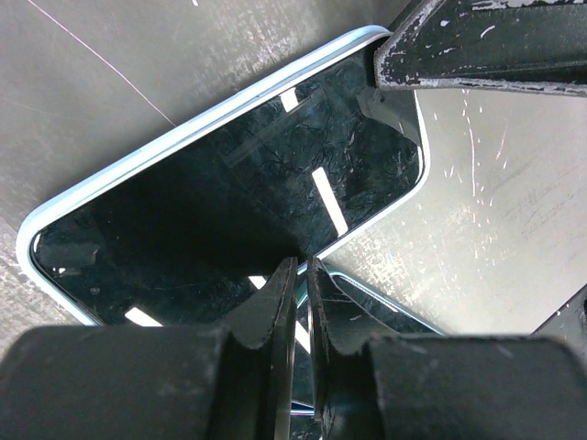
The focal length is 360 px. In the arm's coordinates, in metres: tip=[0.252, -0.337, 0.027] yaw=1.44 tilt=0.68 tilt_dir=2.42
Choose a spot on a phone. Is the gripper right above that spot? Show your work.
Phone: at (176, 233)
Where the gripper would land: (287, 253)
Error right in the picture ≈ -0.047 m
Error up in the picture ≈ 0.022 m
Picture right, in the arm's axes = (cos(yaw), sin(yaw)) = (cos(1.44), sin(1.44)) = (0.130, 0.991)
Picture up, in the arm's axes = (-sin(yaw), cos(yaw)) = (-0.991, 0.130)
Move = error right × picture right + error up × picture up = -0.047 × (0.130, 0.991) + 0.022 × (-0.991, 0.130) = (-0.028, -0.044) m
New position = tip + move = (0.252, -0.337) + (-0.028, -0.044) = (0.224, -0.381) m
Length of the move = √((-0.028)² + (-0.044)²) = 0.052 m
Lined up (within 0.02 m)? 0.052 ≥ 0.02, so no
